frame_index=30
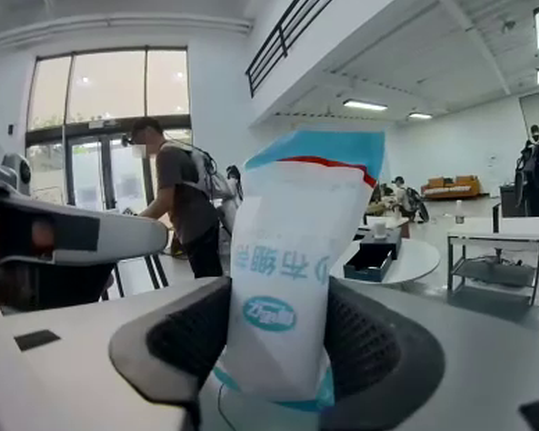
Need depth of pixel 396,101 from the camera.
It's roughly 13.2 feet from the lens.
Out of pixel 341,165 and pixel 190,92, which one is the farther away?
Pixel 190,92, I'd say.
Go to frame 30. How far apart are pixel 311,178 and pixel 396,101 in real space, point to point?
Approximately 18.2 feet.
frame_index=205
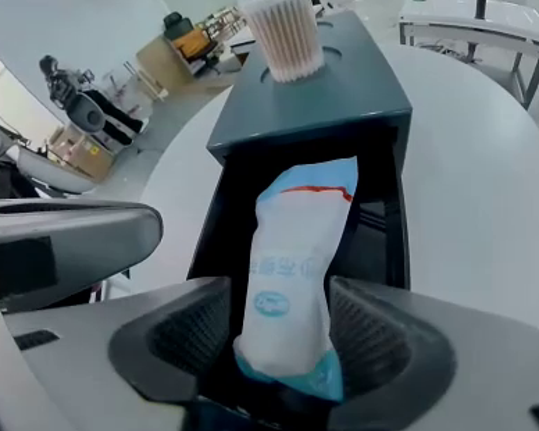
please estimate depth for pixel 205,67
Roughly 10.5 feet from the viewpoint.
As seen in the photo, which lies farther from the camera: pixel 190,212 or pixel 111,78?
Pixel 111,78 is further.
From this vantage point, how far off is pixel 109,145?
Somewhere near 7.8 feet.
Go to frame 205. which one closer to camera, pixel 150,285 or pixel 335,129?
Should be pixel 335,129.
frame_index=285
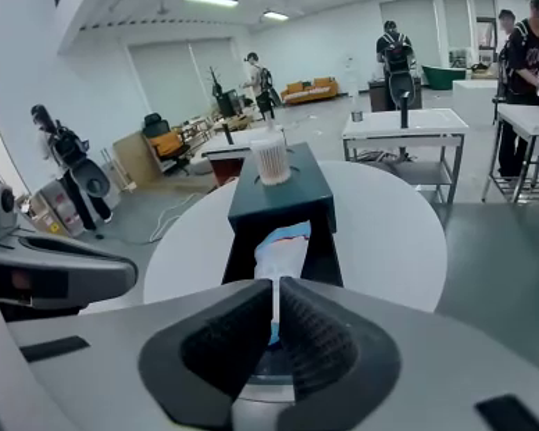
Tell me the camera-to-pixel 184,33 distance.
11.4 feet or so.
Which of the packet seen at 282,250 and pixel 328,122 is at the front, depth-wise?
It looks like the packet seen at 282,250 is nearer.
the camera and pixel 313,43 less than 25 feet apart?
yes
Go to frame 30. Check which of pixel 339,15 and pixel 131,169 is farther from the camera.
That would be pixel 131,169.
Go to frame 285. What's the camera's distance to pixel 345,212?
Looks like 1.2 feet.
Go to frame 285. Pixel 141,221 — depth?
7.4 feet, roughly.
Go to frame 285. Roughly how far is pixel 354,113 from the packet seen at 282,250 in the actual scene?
Roughly 3.5 feet.
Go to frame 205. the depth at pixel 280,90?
About 0.5 feet.
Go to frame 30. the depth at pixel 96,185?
Pixel 96,185 sits about 11.7 feet away.
